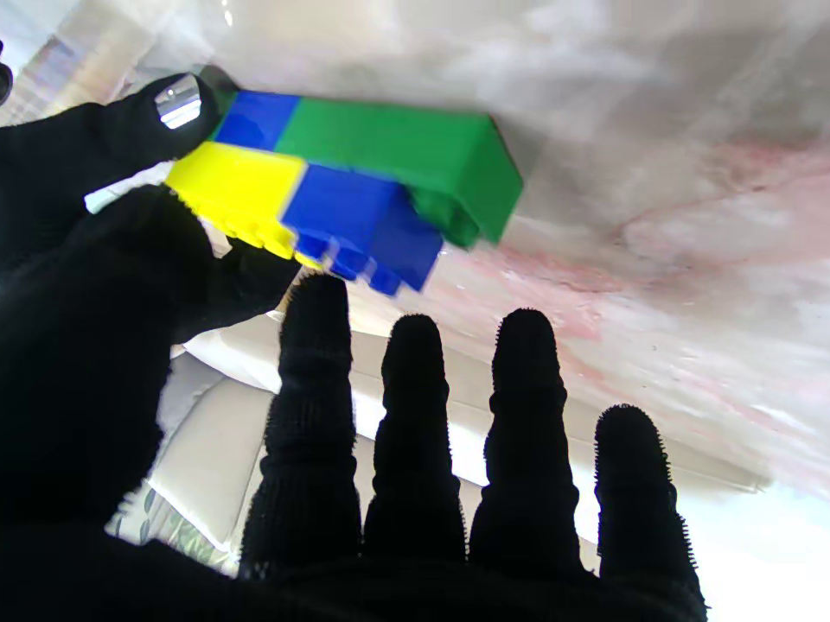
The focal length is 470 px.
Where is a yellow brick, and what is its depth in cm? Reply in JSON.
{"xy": [235, 182], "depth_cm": 13.8}
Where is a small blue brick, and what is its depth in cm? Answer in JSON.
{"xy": [258, 117], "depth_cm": 14.4}
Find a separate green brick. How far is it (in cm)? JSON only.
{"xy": [435, 149], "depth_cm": 10.5}
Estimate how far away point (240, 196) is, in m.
0.13
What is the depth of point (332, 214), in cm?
11.3
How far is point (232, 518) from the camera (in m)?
0.62
